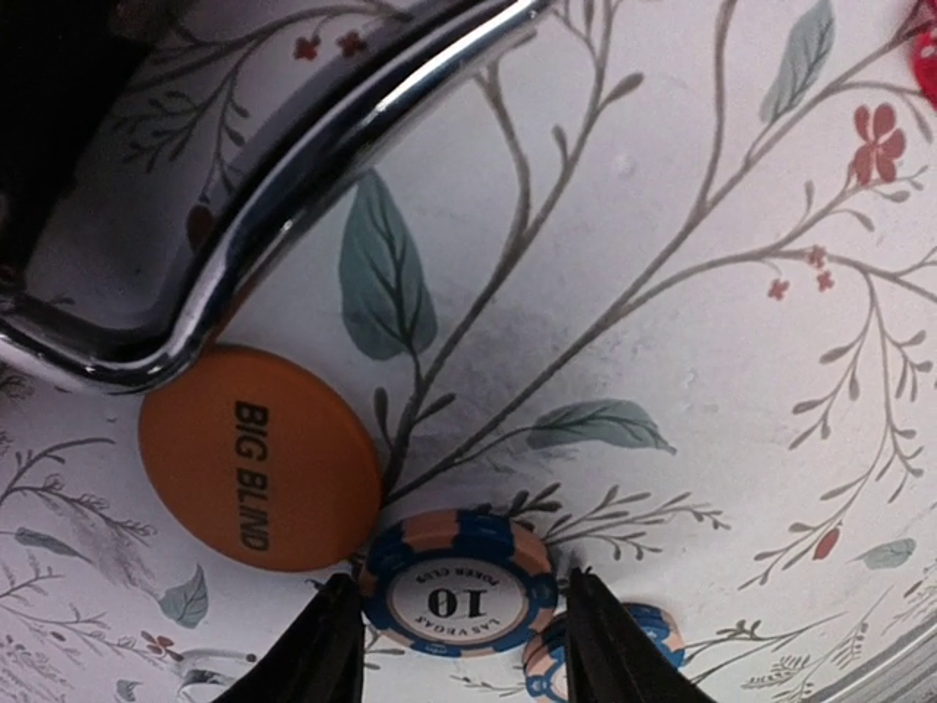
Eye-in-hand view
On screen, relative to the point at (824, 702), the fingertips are higher.
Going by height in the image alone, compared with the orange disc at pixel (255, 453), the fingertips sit lower.
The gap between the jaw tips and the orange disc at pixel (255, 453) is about 5.1 cm.
